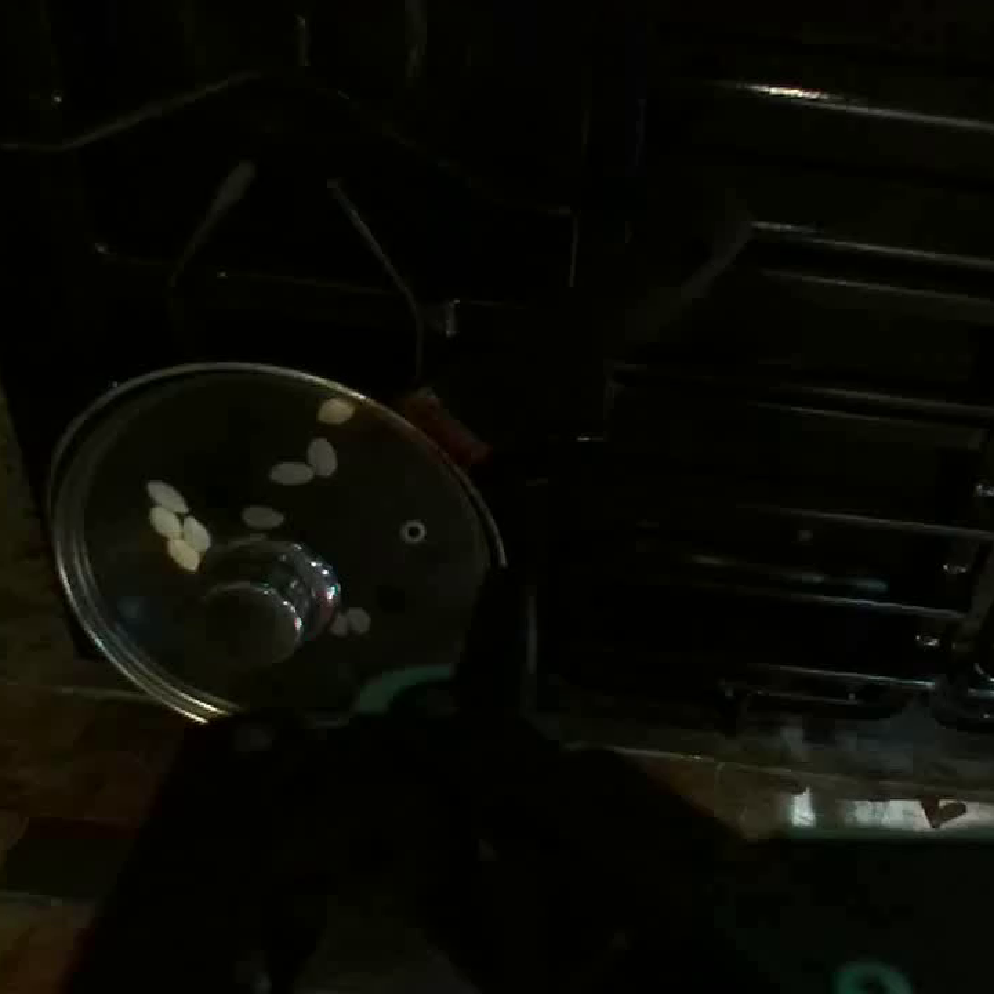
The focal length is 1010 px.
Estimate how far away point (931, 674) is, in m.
0.549
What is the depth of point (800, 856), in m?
0.088
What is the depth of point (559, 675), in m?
0.575
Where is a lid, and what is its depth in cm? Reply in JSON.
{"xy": [341, 530], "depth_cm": 46.7}
